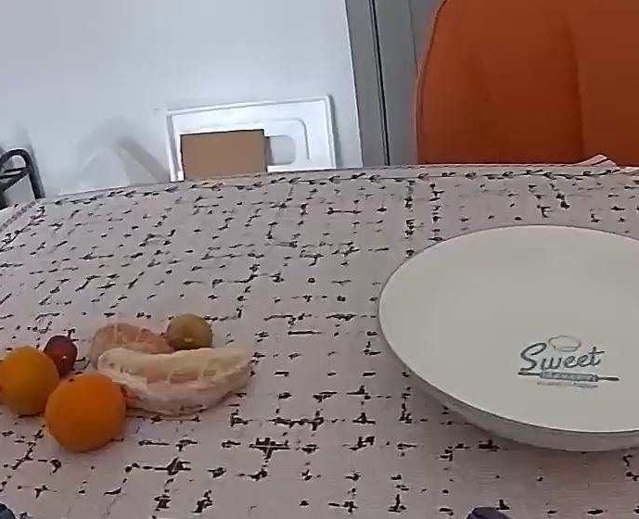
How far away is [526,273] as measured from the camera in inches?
16.72

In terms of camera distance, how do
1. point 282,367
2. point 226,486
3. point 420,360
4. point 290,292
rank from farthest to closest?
point 290,292, point 282,367, point 420,360, point 226,486

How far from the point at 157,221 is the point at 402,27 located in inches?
52.17

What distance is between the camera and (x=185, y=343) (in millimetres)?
399

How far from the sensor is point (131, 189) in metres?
0.710

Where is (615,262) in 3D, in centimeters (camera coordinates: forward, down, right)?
(41.1, -0.2, 18.7)

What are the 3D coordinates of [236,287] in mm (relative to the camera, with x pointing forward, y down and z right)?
(474, 19, -57)

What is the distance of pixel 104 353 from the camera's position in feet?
1.259

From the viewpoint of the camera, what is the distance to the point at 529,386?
34.6 centimetres

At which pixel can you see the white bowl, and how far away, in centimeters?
(565,336), 38.3 centimeters

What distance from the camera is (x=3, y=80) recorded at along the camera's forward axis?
1.932 metres

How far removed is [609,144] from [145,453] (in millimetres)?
779

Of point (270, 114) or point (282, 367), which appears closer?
point (282, 367)

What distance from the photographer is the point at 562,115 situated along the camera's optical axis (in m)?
0.879

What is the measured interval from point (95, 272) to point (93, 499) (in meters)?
0.256

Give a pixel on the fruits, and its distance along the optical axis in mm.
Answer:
(87, 413), 329 mm

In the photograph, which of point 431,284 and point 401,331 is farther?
point 431,284

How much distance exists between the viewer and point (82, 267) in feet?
1.775

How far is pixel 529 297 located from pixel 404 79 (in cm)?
148.7
